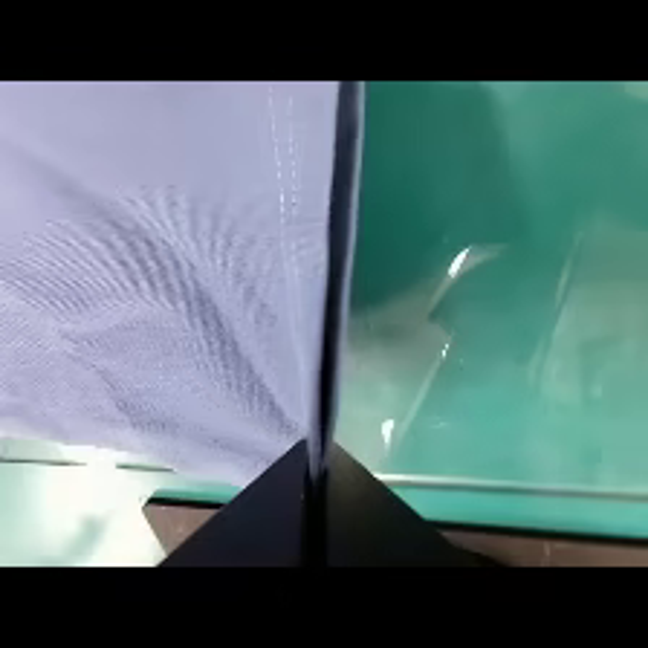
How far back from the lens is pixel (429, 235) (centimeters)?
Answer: 21.0 centimeters
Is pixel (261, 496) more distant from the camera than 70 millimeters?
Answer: yep
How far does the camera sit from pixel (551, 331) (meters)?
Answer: 0.220 meters
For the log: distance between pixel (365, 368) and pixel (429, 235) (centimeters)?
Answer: 6.3 centimeters
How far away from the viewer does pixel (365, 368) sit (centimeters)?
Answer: 25.3 centimeters
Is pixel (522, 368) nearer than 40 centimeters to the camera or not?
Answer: yep
